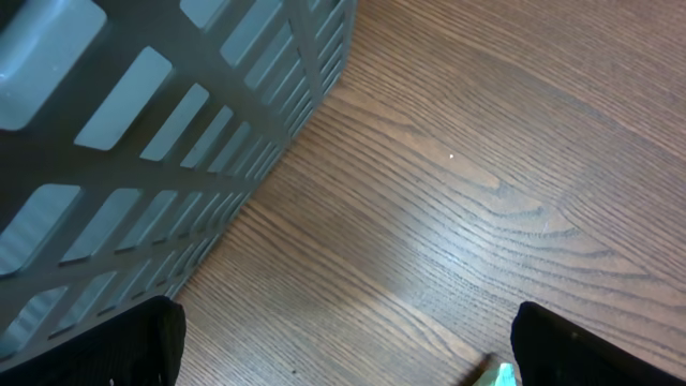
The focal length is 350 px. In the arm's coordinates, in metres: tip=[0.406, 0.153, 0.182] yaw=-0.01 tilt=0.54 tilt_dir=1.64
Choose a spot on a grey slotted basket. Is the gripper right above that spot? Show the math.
Grey slotted basket: at (163, 91)
Where the gripper would land: (354, 255)
Gap right in the picture ~ -0.051 m
Gap up in the picture ~ 0.061 m
Picture right, in the arm's axes = (cos(yaw), sin(yaw)) = (cos(-0.01), sin(-0.01)) = (1.000, -0.010)
Picture up, in the arm's axes = (-sin(yaw), cos(yaw)) = (0.010, 1.000)
Move = gap right * picture right + gap up * picture up = -0.051 * (1.000, -0.010) + 0.061 * (0.010, 1.000) = (-0.050, 0.062) m
New position = tip + move = (0.406, 0.153) + (-0.050, 0.062) = (0.356, 0.215) m
Distance to move = sqrt((-0.050)**2 + 0.062**2) = 0.080 m
Lined up (within 0.02 m)? 0.080 >= 0.02, so no
